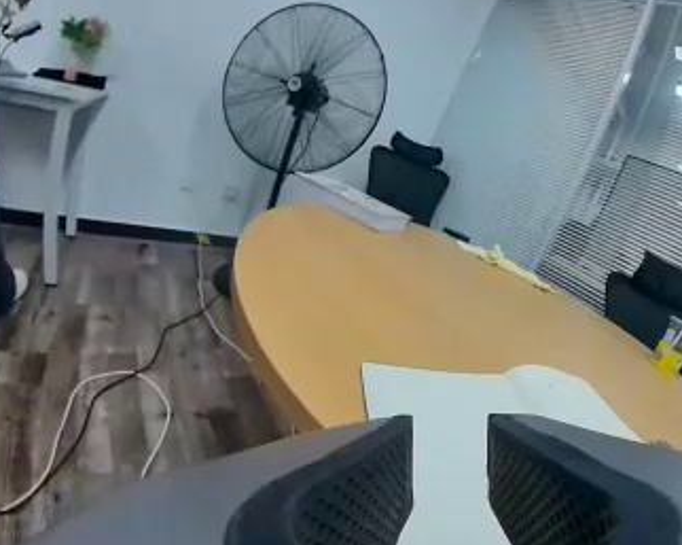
Question: What's the z-distance of the point at 555,278 from the camera?
A: 609 millimetres
B: 2855 millimetres
C: 1319 millimetres
Answer: C

Question: 400 millimetres: is the point at 293,384 farther than that from the camera?
A: No
B: Yes
Answer: A

Question: Tell me the distance from the viewpoint to the point at 651,423.
A: 260 millimetres
B: 136 millimetres
C: 497 millimetres
Answer: A

Question: What depth does the camera see the point at 674,374 at?
A: 3738 millimetres
B: 1829 millimetres
C: 438 millimetres
D: 895 millimetres
Answer: C

Question: What's the camera depth reading for the point at 231,249?
A: 3502 millimetres
B: 2050 millimetres
Answer: B

